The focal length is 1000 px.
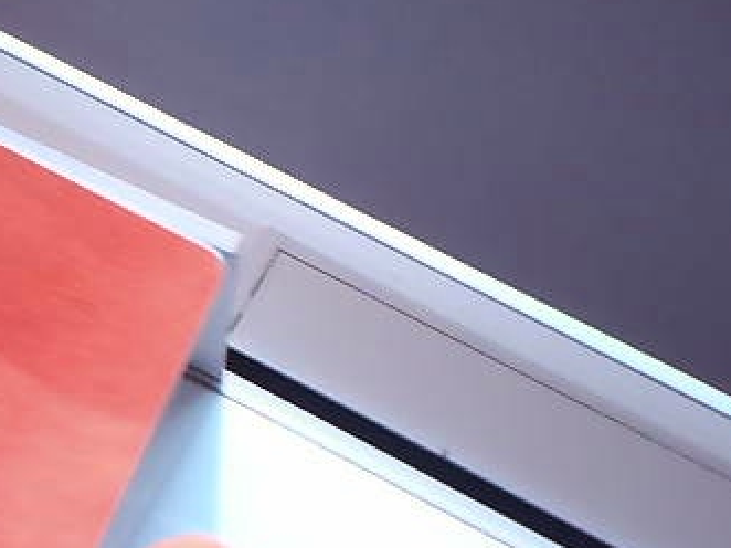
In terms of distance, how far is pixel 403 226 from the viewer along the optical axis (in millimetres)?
557

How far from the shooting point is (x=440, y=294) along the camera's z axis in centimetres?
56.8

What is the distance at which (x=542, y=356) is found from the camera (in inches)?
22.20

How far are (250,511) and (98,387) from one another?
216mm

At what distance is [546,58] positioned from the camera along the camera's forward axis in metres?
0.47

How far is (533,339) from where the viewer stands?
571 millimetres

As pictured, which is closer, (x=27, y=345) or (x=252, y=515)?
(x=27, y=345)

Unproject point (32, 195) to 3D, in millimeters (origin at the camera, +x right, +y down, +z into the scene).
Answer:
(-74, -17, 217)

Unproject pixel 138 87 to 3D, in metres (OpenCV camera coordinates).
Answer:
(-0.127, -0.105, 0.550)

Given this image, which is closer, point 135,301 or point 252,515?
point 135,301

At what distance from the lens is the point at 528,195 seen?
52.1 cm

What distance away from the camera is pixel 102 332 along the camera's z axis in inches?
8.90

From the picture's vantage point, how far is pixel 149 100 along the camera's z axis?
55.4cm

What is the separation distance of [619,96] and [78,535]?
0.33 meters

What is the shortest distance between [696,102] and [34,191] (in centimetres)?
33.7

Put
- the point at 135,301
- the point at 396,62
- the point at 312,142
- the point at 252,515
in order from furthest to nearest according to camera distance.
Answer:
the point at 312,142 > the point at 396,62 > the point at 252,515 > the point at 135,301

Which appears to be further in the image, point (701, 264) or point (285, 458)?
point (701, 264)

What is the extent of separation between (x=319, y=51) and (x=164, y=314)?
0.30 metres

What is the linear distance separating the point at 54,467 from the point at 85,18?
35.5 centimetres

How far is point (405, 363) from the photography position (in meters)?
0.52

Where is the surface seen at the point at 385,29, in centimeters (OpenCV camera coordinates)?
(1.0, -11.9, 48.4)

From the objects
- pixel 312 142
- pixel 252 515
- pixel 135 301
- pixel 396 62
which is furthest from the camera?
pixel 312 142

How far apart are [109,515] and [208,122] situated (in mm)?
341
